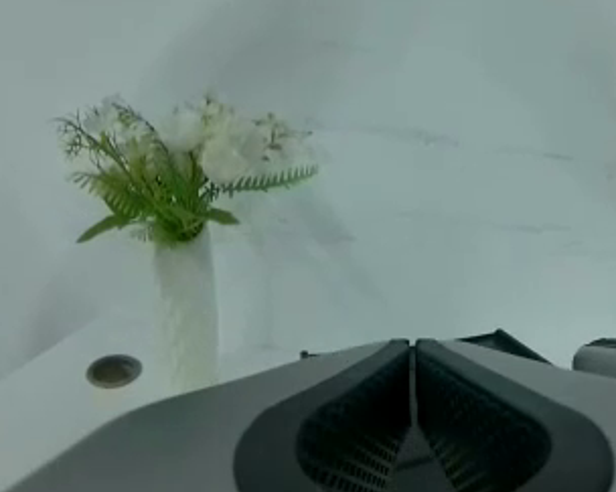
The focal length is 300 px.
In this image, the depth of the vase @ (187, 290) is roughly 11.6 inches.
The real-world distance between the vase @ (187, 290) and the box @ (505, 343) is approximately 12.9 inches.
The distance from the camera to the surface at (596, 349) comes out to 3.9 inches.
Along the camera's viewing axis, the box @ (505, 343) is 11.3 inches out.
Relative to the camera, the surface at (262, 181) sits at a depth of 10.2 inches.
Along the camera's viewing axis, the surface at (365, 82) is 12.7 inches out.
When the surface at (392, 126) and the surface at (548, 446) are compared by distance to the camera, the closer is the surface at (548, 446).
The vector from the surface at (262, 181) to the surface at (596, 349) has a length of 10.0 inches.
